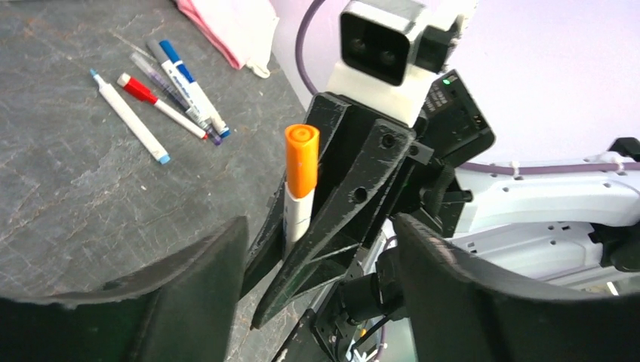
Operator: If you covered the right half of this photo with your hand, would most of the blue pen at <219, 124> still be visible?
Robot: yes
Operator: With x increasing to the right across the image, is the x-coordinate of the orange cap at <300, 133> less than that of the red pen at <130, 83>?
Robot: no
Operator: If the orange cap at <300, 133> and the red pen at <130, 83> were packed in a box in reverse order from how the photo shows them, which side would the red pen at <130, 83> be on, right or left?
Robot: right
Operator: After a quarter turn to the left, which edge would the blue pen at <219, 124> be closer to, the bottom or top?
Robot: bottom
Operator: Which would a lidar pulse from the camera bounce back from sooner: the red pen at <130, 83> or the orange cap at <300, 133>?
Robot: the orange cap
